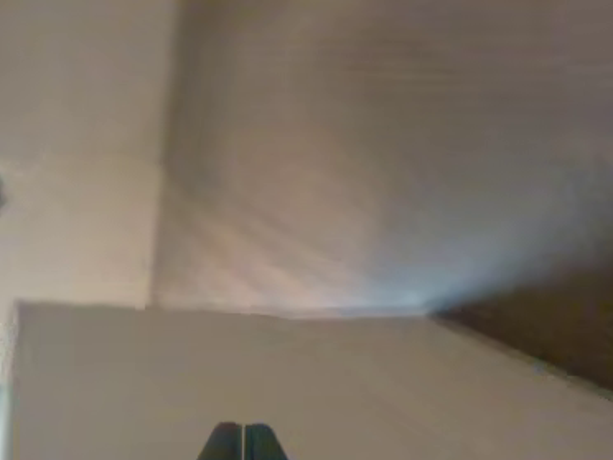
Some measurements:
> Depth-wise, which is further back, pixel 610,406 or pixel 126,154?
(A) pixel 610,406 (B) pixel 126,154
B
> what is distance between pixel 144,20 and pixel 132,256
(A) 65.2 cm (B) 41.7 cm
B
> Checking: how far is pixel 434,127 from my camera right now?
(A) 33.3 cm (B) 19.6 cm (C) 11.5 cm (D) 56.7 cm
A
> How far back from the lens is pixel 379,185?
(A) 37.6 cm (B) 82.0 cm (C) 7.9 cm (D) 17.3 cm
A
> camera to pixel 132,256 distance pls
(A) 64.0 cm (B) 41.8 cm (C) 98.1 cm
C
